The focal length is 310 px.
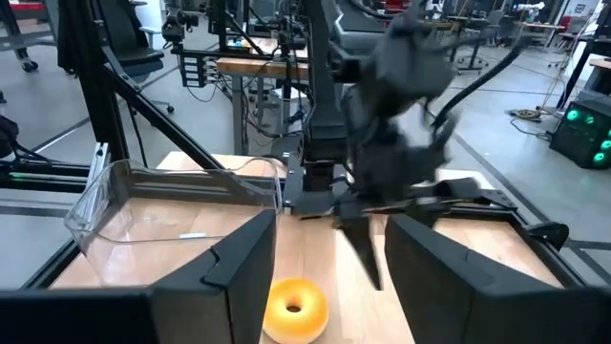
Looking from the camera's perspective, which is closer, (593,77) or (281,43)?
(281,43)

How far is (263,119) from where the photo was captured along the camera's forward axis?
3.057m

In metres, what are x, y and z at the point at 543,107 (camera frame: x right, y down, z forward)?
(2.911, -0.774, 3.733)

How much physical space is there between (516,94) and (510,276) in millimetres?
5673

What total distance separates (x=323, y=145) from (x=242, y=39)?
5.740 feet

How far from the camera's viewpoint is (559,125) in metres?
2.913

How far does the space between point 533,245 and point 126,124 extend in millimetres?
731

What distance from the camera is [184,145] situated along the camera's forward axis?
523 millimetres

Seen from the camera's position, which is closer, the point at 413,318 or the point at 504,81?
the point at 413,318

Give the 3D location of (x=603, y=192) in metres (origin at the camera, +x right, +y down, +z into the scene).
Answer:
(2.298, 0.164, 2.360)

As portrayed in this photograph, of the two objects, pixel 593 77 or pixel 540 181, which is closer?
pixel 540 181

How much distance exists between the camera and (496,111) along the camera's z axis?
3.993m

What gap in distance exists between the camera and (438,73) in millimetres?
250

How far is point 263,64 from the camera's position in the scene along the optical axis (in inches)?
68.21

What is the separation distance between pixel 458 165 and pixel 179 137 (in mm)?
2588

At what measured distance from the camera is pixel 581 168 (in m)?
2.709

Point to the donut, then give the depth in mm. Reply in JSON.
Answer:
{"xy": [293, 308], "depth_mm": 383}

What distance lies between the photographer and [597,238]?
186.8cm
